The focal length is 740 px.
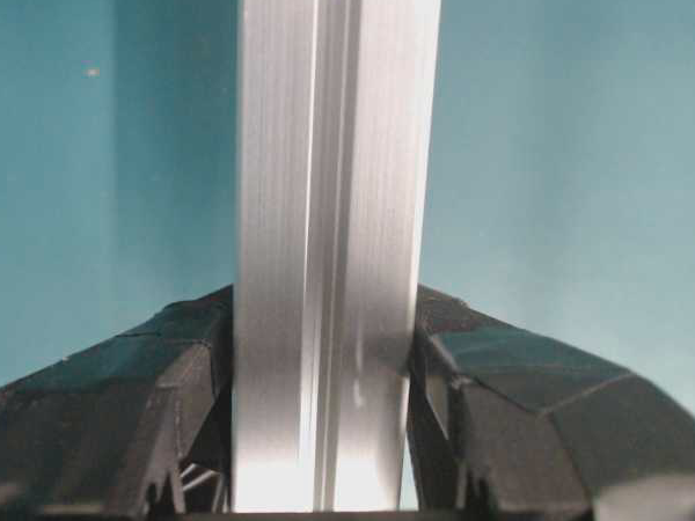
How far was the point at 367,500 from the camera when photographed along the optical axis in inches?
5.05

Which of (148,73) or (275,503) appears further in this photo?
(148,73)

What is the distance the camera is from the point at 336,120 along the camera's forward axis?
0.372 feet

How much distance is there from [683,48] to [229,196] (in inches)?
6.34

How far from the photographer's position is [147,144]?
0.248 m

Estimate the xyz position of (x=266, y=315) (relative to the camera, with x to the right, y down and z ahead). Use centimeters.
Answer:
(-1.3, 0.9, 11.8)

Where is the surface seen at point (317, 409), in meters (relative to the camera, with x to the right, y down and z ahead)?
(-0.005, 0.026, 0.126)

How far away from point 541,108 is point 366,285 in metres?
0.159

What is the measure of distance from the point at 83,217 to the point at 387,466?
170 millimetres

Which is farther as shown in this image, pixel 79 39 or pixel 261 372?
pixel 79 39

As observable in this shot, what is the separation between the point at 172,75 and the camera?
241 millimetres

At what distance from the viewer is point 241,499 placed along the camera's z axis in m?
0.126

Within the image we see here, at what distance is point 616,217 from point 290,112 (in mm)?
188

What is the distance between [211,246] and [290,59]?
157 mm

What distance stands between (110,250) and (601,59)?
18.1 cm

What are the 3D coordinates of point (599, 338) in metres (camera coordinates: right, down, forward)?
(0.095, 0.030, 0.281)

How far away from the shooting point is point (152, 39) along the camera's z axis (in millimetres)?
237

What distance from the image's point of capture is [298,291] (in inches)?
4.64

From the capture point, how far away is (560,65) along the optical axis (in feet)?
0.815

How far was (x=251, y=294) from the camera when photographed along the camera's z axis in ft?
0.386

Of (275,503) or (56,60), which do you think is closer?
(275,503)
